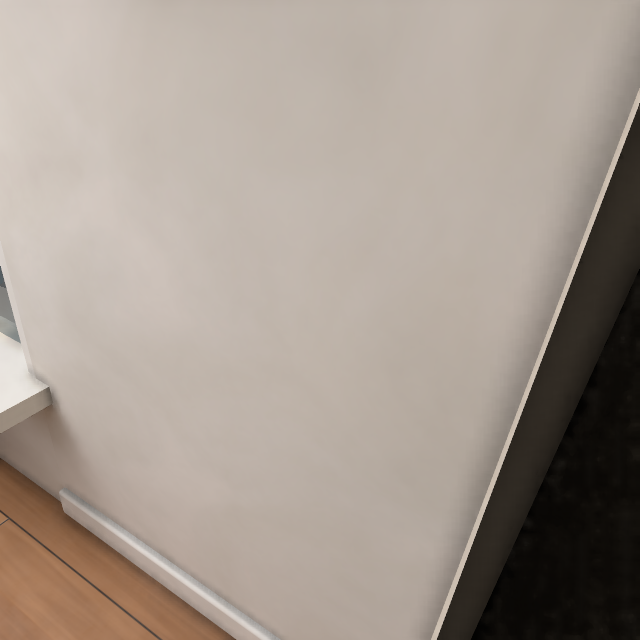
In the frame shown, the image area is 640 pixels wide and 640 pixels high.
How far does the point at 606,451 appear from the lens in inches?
13.06

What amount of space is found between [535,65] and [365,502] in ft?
1.975

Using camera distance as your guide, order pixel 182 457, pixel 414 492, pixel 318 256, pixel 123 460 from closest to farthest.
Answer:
pixel 318 256 → pixel 414 492 → pixel 182 457 → pixel 123 460

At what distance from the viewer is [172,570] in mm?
1179

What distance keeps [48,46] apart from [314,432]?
0.674 metres

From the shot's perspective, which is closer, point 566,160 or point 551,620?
point 551,620

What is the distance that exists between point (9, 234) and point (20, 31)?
392mm

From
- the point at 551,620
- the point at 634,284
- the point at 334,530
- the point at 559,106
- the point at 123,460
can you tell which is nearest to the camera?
the point at 551,620

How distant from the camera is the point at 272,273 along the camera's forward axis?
65.8 cm

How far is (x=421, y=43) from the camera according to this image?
0.453 metres

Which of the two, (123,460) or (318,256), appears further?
(123,460)

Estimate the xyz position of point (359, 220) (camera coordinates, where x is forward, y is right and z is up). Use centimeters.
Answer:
(55.9, 4.5, 11.3)

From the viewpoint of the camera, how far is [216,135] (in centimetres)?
61.4

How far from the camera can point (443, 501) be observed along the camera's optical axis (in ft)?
2.184

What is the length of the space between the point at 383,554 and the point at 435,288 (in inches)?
18.26

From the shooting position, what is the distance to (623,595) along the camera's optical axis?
0.647 feet

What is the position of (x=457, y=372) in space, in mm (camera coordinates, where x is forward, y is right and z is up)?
(574, 160, -61)

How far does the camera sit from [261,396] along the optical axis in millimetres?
772

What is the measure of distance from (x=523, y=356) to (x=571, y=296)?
96 mm

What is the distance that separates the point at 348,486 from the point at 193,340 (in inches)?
13.23

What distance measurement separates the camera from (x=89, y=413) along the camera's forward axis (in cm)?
109.9

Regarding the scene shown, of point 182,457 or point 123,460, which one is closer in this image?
point 182,457

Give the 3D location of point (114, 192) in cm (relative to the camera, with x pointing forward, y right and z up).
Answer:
(75.5, -31.4, 19.5)
